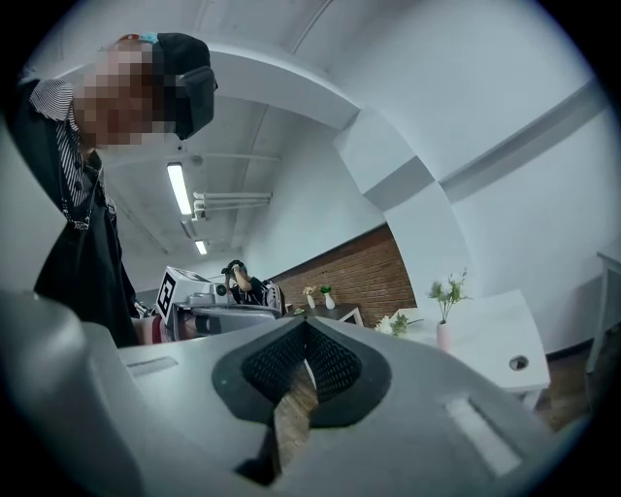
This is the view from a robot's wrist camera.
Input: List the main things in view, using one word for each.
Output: people, gripper, tables, flowers, vases, cube, lights, bricks
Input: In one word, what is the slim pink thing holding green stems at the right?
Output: vase
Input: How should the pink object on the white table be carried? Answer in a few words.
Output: gently, keeping it upright
Input: Looking at this photo, is the surface at column 272, row 186 farther from the camera than the brick wall at column 340, row 277? Yes or no?
Output: Yes
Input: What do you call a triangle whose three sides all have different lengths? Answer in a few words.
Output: a scalene triangle
